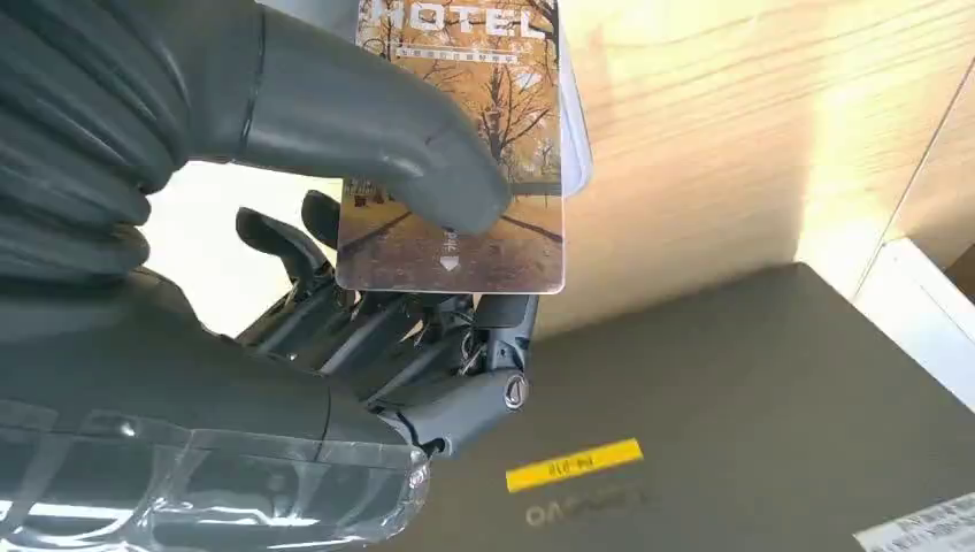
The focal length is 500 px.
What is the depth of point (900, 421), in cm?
23.4
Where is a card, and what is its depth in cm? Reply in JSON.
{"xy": [424, 37], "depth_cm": 13.6}
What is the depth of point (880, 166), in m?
0.28
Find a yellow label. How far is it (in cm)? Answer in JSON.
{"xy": [611, 454], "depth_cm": 26.5}
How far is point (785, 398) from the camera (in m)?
0.26
